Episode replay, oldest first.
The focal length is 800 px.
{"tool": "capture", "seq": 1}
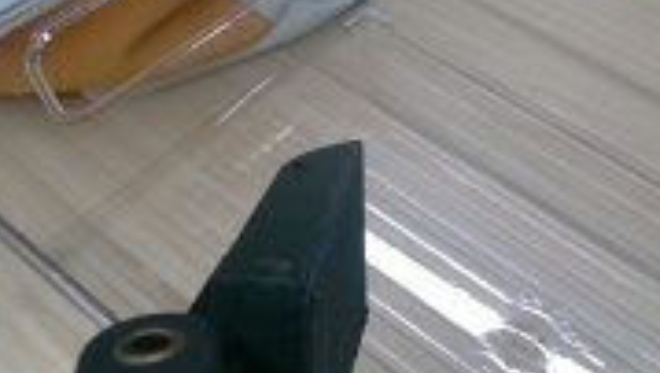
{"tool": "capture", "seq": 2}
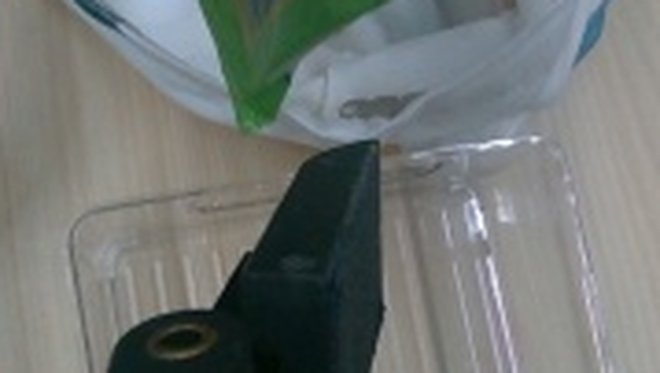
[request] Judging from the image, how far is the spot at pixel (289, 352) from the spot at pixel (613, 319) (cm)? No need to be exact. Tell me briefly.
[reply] Straight line: 30 cm.
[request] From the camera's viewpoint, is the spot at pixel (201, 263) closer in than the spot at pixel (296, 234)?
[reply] No
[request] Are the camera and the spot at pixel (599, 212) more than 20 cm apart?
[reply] Yes
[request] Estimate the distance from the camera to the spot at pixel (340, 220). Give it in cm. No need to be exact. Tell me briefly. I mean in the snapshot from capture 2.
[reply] Its depth is about 8 cm.
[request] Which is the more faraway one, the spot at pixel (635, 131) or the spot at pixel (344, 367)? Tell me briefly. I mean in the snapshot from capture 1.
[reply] The spot at pixel (635, 131).
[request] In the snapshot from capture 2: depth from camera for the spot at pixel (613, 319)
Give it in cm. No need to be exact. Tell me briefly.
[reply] Roughly 34 cm from the viewpoint.
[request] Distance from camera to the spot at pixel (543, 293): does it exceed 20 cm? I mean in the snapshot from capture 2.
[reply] Yes
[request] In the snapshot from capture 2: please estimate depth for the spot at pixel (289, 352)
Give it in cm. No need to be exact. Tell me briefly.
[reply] About 7 cm.
